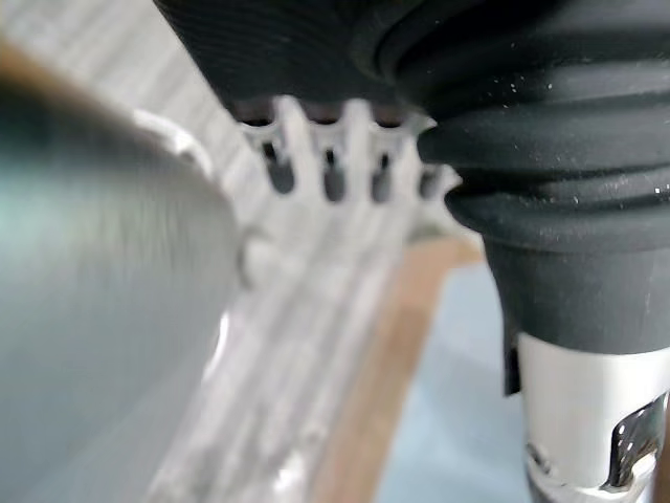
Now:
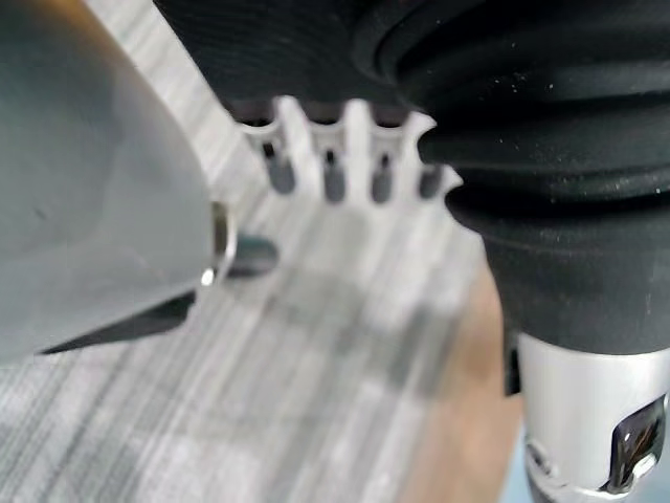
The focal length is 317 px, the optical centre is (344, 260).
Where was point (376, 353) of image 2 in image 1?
[319, 316]
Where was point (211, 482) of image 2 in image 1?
[181, 417]
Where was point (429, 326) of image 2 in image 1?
[361, 296]
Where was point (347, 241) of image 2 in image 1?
[298, 226]
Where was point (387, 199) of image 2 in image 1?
on the gripper
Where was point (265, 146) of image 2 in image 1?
on the gripper
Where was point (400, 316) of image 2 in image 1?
[339, 288]
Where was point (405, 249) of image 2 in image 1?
[344, 235]
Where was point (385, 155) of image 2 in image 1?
on the gripper
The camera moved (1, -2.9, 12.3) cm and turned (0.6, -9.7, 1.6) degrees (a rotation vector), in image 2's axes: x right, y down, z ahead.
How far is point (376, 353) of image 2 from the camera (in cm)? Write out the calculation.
Same point in image 1: (319, 316)
Lens distortion: small
Without the rotation = (319, 316) rotated by (-0.6, 9.7, -1.6) degrees = (374, 319)
Disparity in y = 319 - 353 = -34 px
Pixels from centre = 319 - 260 = 59 px
Depth = (focal length * move down - pixels from centre * move ahead) / disparity = (317 * (-2.9) - 59 * 12.3) / (-34) = (-919.3 - 725.7) / (-34) = -1645 / (-34) = 48.4 cm
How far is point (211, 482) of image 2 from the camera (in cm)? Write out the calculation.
Same point in image 1: (181, 417)
Lens distortion: small
Without the rotation = (181, 417) rotated by (-0.6, 9.7, -1.6) degrees = (247, 414)
Disparity in y = 414 - 482 = -68 px
Pixels from centre = 414 - 260 = 154 px
Depth = (focal length * move down - pixels from centre * move ahead) / disparity = (317 * (-2.9) - 154 * 12.3) / (-68) = (-919.3 - 1894.2) / (-68) = -2813.5 / (-68) = 41.4 cm
